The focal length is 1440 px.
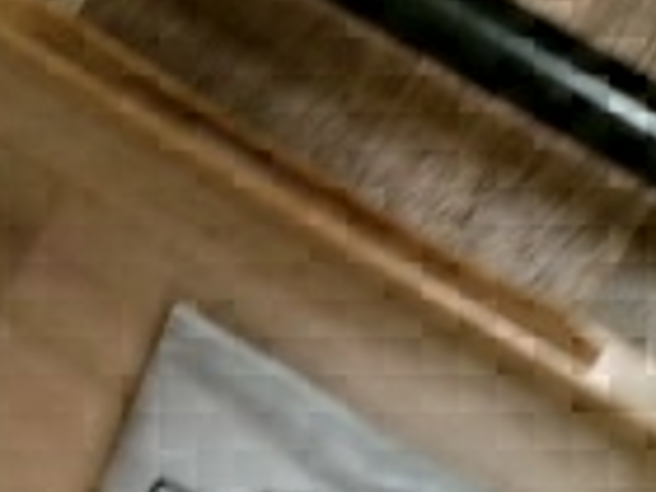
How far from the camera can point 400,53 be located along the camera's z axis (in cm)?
39.2

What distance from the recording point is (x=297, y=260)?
375mm

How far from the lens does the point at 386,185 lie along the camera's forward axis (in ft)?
1.291

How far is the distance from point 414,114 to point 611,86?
81mm

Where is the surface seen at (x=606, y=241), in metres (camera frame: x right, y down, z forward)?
(0.073, -0.001, 0.391)

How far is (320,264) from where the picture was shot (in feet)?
1.230

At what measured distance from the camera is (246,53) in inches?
15.52

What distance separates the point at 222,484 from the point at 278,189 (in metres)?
0.091

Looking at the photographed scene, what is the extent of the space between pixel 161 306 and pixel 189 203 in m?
0.028

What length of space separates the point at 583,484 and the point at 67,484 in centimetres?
13.2

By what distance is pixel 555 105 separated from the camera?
1.062ft

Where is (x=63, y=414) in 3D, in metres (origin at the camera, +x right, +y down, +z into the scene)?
(-0.069, 0.044, 0.374)

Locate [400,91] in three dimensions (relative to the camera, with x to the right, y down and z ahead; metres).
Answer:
(0.019, -0.042, 0.393)

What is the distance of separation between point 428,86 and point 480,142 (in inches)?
0.81

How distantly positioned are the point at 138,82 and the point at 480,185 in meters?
0.127

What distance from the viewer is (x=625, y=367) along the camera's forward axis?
0.292m

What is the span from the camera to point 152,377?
362mm

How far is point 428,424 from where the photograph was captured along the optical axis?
37.2cm
